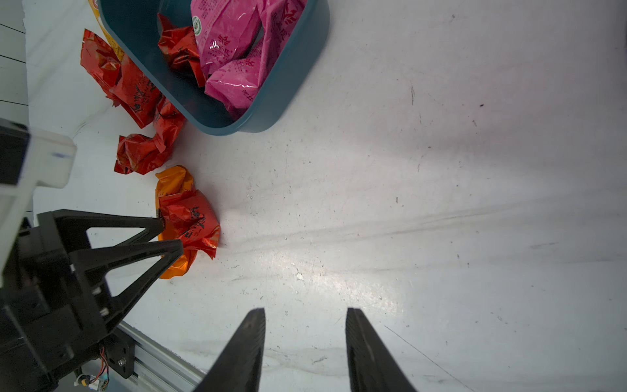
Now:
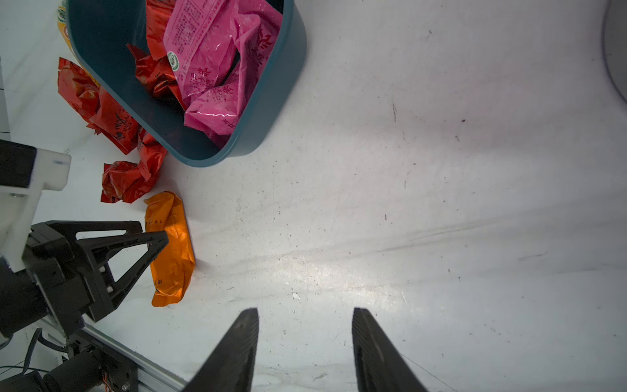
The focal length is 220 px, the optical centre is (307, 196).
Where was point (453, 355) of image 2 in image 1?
[456, 342]
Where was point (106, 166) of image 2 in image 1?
[121, 137]
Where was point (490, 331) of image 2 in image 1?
[496, 319]
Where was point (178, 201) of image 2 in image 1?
[189, 177]
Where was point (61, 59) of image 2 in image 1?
[86, 31]
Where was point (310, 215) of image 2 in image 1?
[321, 195]
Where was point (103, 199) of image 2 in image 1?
[116, 169]
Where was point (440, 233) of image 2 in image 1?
[451, 218]
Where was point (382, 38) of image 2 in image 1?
[404, 22]
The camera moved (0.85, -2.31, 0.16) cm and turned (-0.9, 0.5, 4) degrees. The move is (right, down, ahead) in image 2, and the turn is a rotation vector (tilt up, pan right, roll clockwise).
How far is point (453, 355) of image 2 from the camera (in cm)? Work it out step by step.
In image 1: (456, 342)
Lens distortion: small, but non-square pixels can throw off triangulation
Estimated depth ≈ 19.3 cm
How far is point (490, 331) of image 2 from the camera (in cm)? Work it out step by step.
In image 1: (496, 319)
Lens distortion: small, but non-square pixels can throw off triangulation
Estimated depth ≈ 18.0 cm
